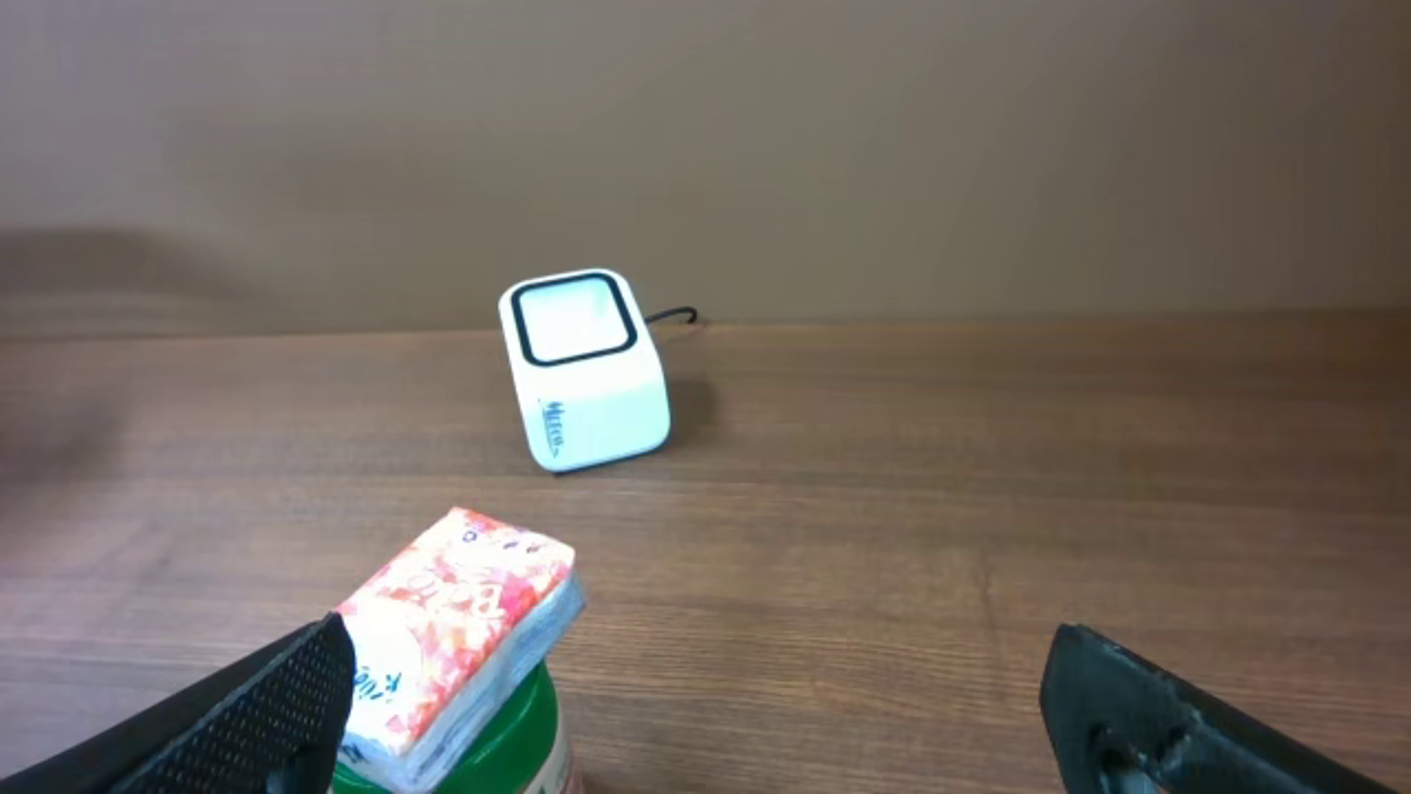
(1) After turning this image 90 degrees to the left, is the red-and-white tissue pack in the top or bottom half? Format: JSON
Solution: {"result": "bottom"}
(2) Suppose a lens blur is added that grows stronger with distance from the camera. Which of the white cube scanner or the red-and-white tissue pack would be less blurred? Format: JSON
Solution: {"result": "the red-and-white tissue pack"}
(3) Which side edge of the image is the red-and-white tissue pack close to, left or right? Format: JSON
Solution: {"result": "left"}
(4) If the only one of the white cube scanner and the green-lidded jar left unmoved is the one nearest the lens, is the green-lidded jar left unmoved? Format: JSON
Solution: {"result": "yes"}
